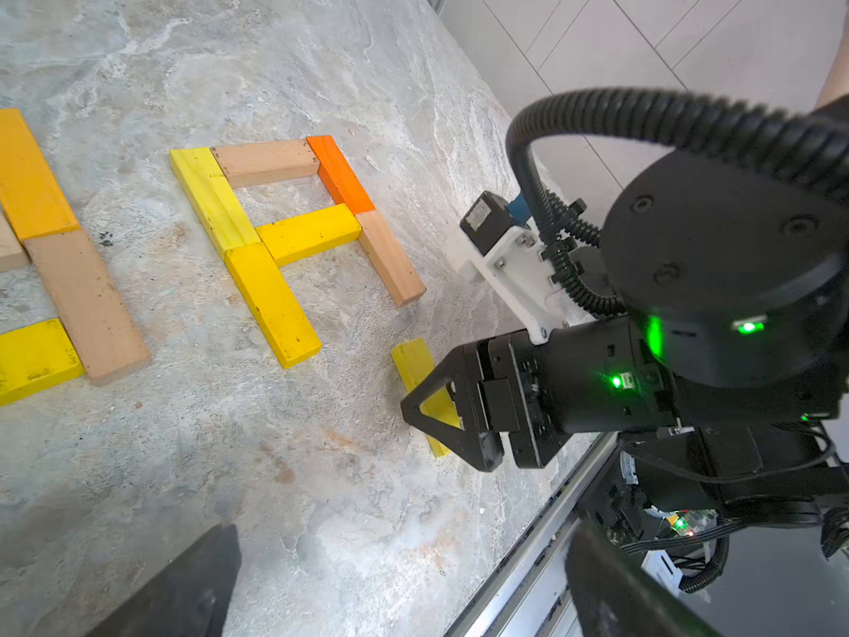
[INFO] the yellow bar at [195, 166] target offset from the jaw tips: 6.2 in left, 2.8 in up and 9.2 in forward
[INFO] end-effector offset to the orange block at [340, 180]: 2.3 in left, 2.2 in up and 11.8 in forward
[INFO] the yellow building block at [312, 233] left/right of gripper: left
